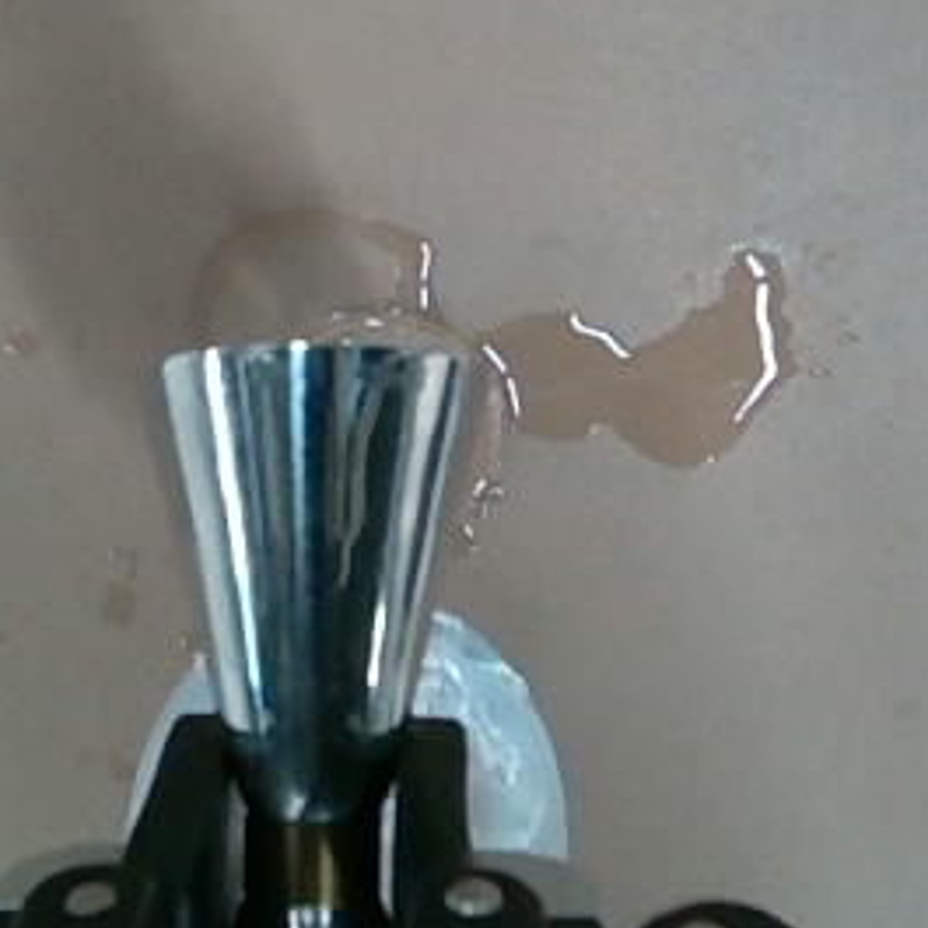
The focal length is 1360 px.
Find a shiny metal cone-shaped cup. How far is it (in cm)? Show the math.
Pixel: (313, 446)
Edges: (313, 344), (313, 821)
Size in pixels = 821 - 344 = 477 px
Real size ≈ 5.2 cm
Distance from the camera = focal length × real size / size in pixels = 1360 × 5.2 / 477 = 14.8 cm
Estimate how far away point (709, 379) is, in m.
0.36
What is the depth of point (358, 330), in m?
0.35
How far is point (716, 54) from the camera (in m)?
0.32
